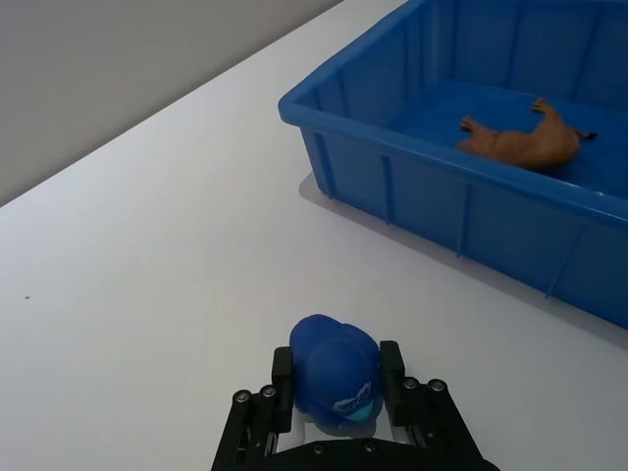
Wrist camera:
Operator: What's the as-the-crow-flies distance from pixel x=503, y=203 to the spot at x=335, y=383?
Robot: ~4.0 inches
Operator: Estimate depth: the spot at x=335, y=383.
Robot: ~6.0 inches
Operator: Checking: how far is pixel x=22, y=360 from my camera right now?
Robot: ~8.4 inches
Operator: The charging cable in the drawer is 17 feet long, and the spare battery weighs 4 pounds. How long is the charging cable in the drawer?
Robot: 17 feet
Operator: Is it the case that pixel x=476, y=310 lies farther from the camera than pixel x=326, y=34? Reply YES or NO.
Robot: NO
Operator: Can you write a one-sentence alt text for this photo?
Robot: A black gripper holds a small blue object over a white surface, near a blue bin with a brown toy animal inside.
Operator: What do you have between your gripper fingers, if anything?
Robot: You are holding a rounded, shiny blue object.
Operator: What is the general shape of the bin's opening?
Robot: Rectangular with rounded corners
